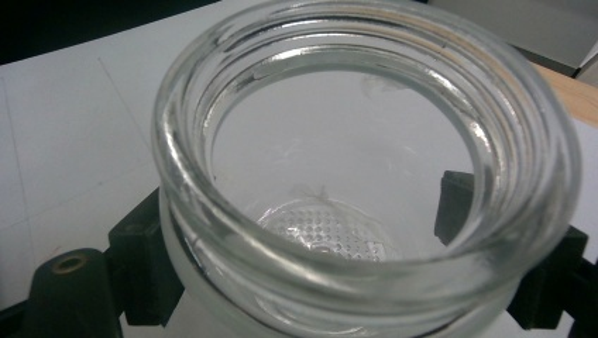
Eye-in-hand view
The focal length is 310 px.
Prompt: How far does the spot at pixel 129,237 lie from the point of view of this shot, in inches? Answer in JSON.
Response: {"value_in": 2.5}

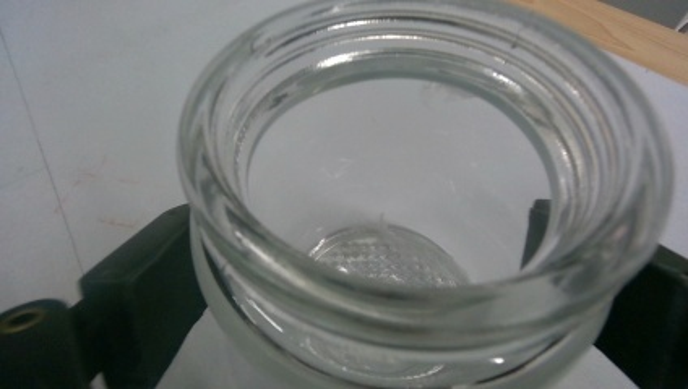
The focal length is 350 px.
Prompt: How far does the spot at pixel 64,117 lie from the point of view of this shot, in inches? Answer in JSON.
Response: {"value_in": 7.8}

